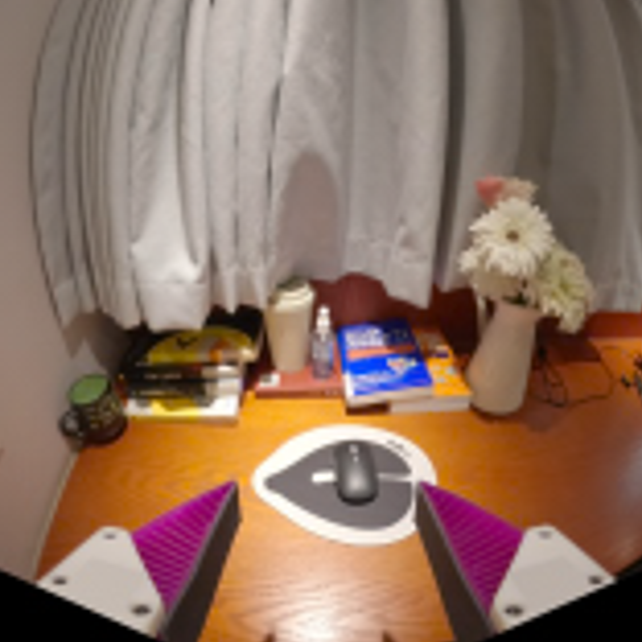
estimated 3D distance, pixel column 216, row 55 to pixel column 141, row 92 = 0.106 metres
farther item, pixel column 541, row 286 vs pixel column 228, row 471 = Pixel column 228, row 471
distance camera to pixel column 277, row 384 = 0.634 metres
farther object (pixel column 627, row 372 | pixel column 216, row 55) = Pixel column 627, row 372
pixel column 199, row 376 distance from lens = 0.593 metres
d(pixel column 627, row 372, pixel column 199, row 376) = 1.010 metres
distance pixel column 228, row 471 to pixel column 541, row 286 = 0.522 metres
